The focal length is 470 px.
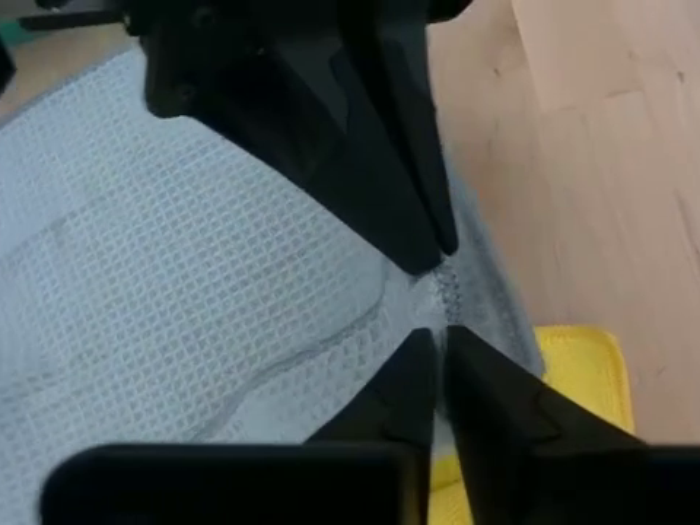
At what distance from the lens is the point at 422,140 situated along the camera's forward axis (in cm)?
10.8

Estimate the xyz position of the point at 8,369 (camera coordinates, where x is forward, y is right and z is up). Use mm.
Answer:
(284, -194, -61)

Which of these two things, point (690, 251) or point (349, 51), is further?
point (690, 251)

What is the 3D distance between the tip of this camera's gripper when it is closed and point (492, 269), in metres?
0.068

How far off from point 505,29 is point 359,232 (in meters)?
0.190

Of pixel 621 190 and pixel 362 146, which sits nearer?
pixel 362 146

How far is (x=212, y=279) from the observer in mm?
262

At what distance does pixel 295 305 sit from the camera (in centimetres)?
24.3

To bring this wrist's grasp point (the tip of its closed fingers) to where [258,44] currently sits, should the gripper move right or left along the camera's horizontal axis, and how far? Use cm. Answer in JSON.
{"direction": "left", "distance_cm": 4.0}

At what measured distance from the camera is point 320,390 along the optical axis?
0.227 m

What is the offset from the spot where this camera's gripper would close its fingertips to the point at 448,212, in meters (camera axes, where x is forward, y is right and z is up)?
(0.003, 0.004, 0.031)

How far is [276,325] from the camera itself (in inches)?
9.60

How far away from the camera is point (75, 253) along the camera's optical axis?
0.965 ft

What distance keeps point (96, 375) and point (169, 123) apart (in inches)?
5.98

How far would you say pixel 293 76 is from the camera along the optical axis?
0.334 feet

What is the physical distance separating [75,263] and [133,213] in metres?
0.046

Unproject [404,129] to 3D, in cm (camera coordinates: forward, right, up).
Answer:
(10.7, 1.3, 3.0)

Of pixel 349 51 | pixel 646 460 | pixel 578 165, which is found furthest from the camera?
pixel 578 165

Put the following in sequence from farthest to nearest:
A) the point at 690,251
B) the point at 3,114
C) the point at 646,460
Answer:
the point at 3,114, the point at 690,251, the point at 646,460

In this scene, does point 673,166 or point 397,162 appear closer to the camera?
point 397,162

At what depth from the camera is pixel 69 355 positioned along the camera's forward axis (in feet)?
0.907

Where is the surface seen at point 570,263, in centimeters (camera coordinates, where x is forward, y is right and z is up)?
(21.2, 10.3, 0.0)

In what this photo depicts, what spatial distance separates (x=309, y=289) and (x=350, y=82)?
153 mm

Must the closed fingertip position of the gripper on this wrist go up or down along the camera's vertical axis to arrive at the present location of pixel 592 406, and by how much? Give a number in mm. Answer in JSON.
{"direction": "down", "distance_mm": 41}

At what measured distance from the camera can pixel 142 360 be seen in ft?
0.858

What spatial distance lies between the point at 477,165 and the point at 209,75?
6.08 inches

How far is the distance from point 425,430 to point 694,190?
21.1cm
